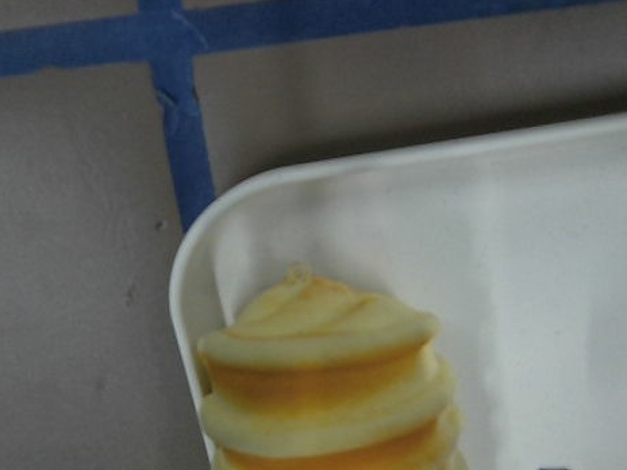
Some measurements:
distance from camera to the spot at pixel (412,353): 14.2 cm.
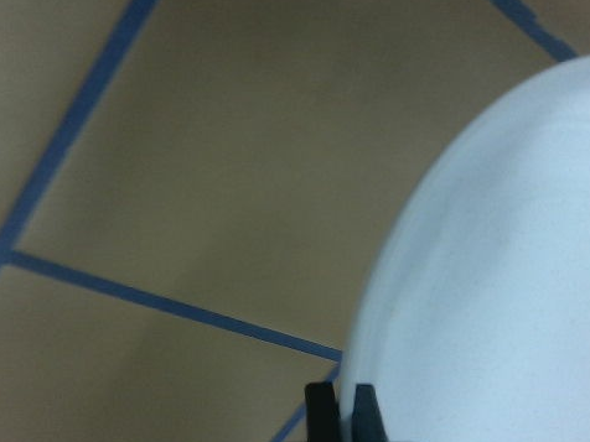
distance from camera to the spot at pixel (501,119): 17.3 cm.
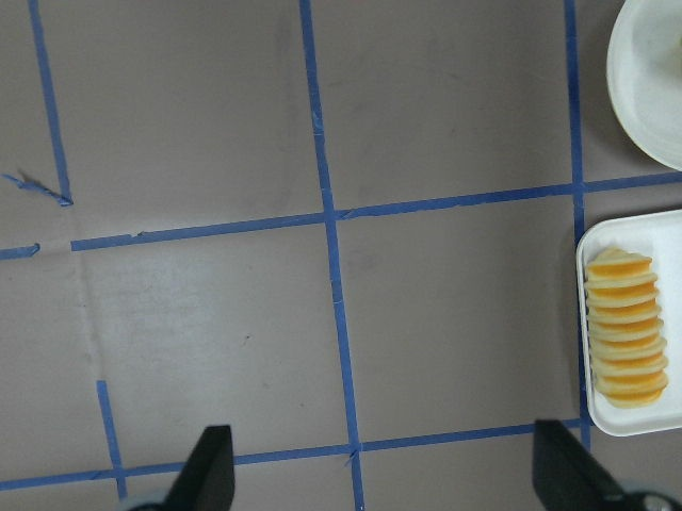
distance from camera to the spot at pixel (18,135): 46.0 cm.
